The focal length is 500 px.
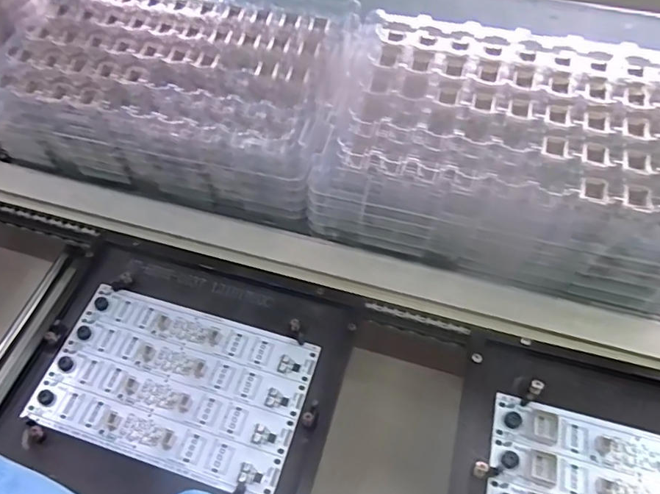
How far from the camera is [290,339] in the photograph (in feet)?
1.371

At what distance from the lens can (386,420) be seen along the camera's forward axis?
0.482 meters

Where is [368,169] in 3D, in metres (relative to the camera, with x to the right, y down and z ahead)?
(0.031, -0.063, 0.426)

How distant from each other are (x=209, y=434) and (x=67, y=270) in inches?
11.11

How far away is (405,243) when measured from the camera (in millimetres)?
446

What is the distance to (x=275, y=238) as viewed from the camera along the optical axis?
469 millimetres

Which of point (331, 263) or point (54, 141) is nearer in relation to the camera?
point (331, 263)

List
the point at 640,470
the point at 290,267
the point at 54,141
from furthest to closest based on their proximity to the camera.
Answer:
the point at 54,141 > the point at 290,267 > the point at 640,470

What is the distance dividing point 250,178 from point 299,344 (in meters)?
0.161

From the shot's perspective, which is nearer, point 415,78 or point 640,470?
point 640,470

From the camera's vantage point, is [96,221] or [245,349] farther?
[96,221]

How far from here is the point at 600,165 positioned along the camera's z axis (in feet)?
1.343

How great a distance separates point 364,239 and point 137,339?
0.215m

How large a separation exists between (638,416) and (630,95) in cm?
26.2

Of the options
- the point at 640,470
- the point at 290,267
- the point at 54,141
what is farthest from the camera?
the point at 54,141

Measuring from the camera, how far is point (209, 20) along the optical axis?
20.18 inches

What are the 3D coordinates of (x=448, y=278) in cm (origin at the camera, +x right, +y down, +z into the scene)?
(10.2, 2.8, 45.0)

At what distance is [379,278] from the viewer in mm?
453

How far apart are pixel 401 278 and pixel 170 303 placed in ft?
0.678

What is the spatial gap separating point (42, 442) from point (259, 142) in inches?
11.61

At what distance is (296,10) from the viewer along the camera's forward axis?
0.522 meters

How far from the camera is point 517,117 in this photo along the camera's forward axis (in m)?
0.440

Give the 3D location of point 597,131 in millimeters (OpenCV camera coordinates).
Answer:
(211, -90, 428)
